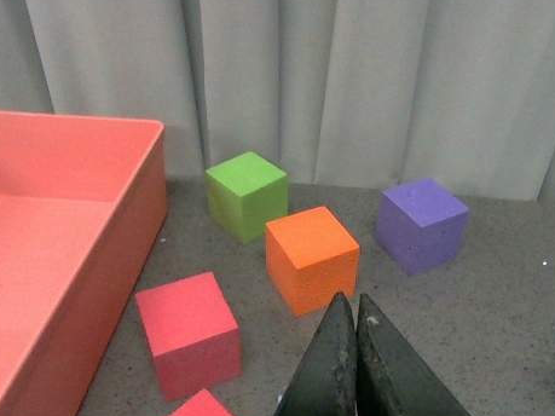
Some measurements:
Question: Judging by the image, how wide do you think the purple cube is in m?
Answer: 0.093

